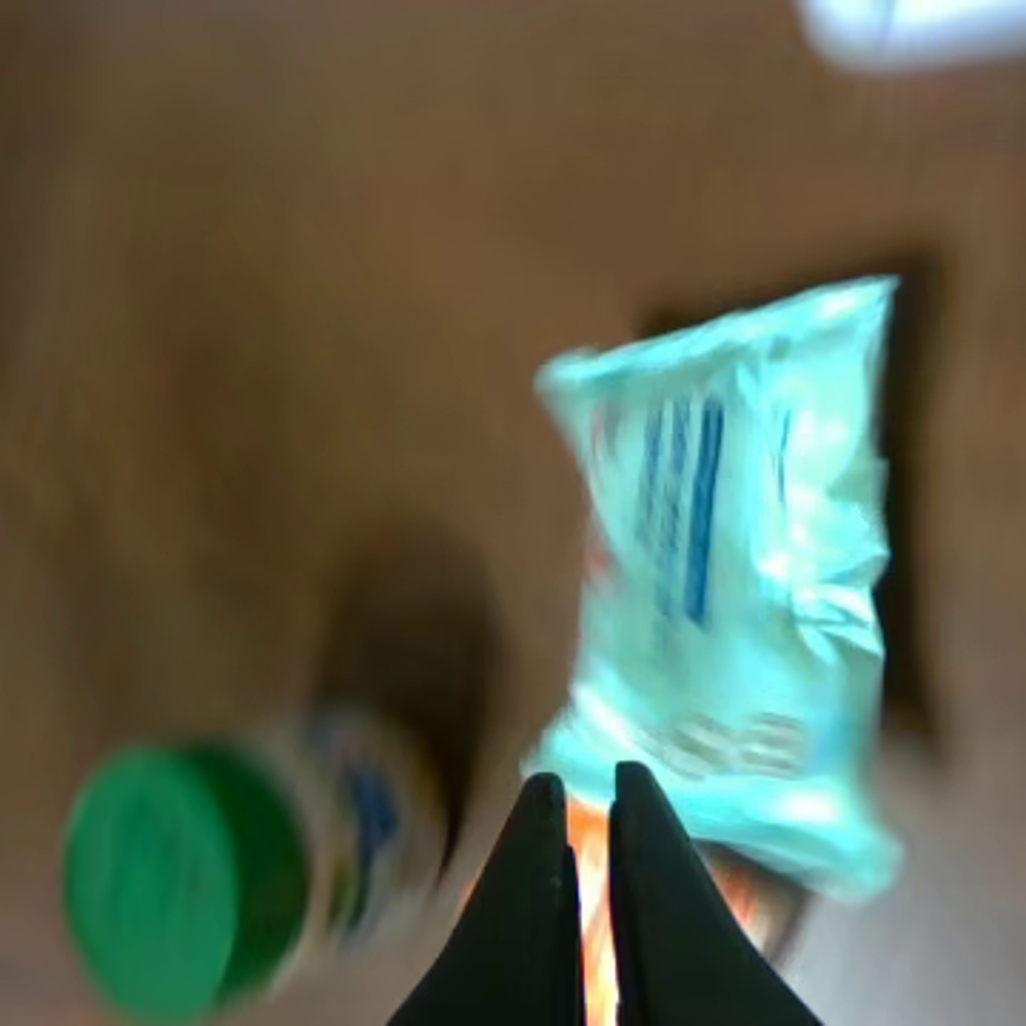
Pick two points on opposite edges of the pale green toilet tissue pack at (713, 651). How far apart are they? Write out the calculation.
Real size ≈ 12.9 cm
Edges: (710, 322), (715, 840)
Size in pixels = √((715 - 710)² + (840 - 322)²) = 518 px
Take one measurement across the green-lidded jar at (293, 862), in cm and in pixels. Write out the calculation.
Real size ≈ 9.8 cm
Edges: (64, 901), (443, 837)
Size in pixels = √((443 - 64)² + (901 - 837)²) = 384 px
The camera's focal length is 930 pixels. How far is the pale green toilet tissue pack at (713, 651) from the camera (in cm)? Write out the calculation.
Distance from the camera = focal length · real size / size in pixels = 930 · 12.9 / 518 = 23.2 cm
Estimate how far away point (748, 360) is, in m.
0.224
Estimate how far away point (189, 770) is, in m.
0.220
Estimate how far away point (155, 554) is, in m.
0.349
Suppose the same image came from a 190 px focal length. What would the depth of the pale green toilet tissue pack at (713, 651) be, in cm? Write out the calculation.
Distance from the camera = focal length · real size / size in pixels = 190 · 12.9 / 518 = 4.7 cm
